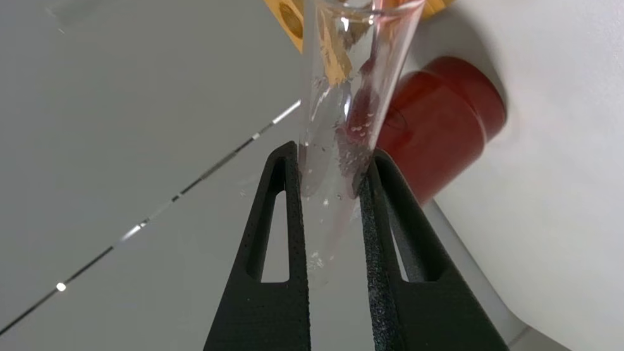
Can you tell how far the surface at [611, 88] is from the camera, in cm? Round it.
20

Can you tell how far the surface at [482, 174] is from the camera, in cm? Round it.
35

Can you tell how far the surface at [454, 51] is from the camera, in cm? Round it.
28

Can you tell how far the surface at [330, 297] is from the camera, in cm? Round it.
48

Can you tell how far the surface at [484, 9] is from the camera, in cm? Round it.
23

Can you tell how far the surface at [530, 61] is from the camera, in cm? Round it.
23

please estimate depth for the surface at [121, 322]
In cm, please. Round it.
43

